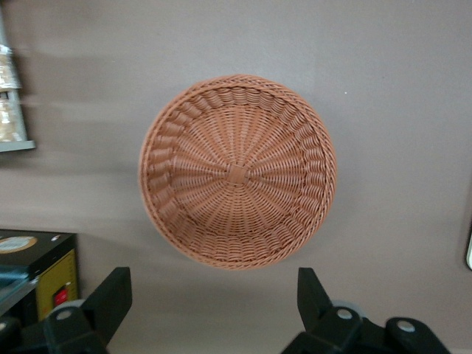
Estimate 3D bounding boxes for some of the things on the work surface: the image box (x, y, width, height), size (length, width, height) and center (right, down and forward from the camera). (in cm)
1. round wicker basket: [139, 74, 197, 195], [28.1, 28.1, 5.7], [0.3, -0.4, 44.9] cm

